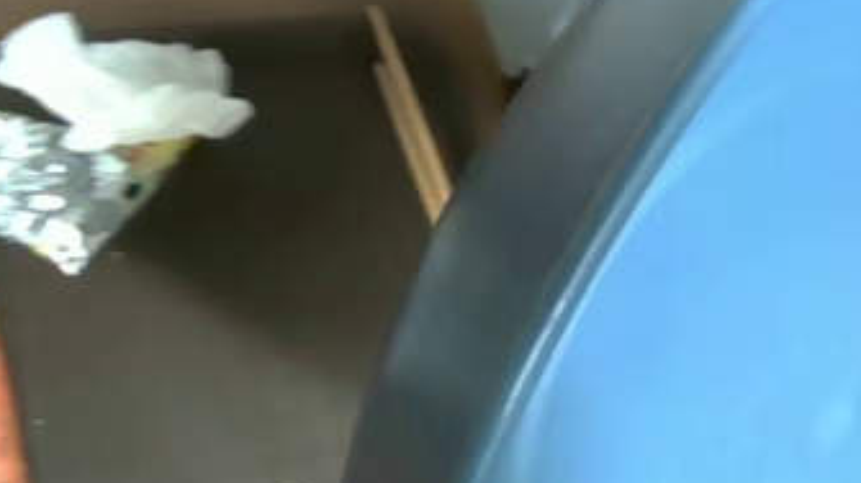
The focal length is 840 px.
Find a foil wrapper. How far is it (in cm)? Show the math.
Pixel: (55, 199)
Opposite edges: (14, 240), (46, 123)
Size in pixels = sqrt((46 - 14)^2 + (240 - 123)^2) = 121 px
Physical size: about 6.1 cm
Distance from the camera = focal length * physical size / size in pixels = 840 * 6.1 / 121 = 42.3 cm
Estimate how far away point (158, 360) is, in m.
0.41
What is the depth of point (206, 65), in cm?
45.7
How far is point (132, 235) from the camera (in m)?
0.43
